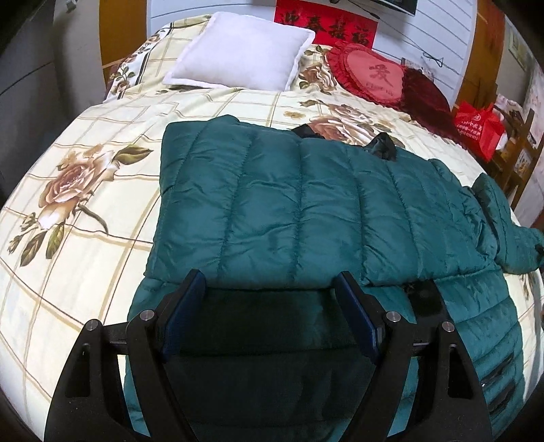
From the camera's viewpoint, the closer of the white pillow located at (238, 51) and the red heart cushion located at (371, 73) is the white pillow.
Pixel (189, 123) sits 19 cm from the camera.
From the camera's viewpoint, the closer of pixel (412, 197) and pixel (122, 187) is pixel (412, 197).
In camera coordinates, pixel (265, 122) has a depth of 36 cm.
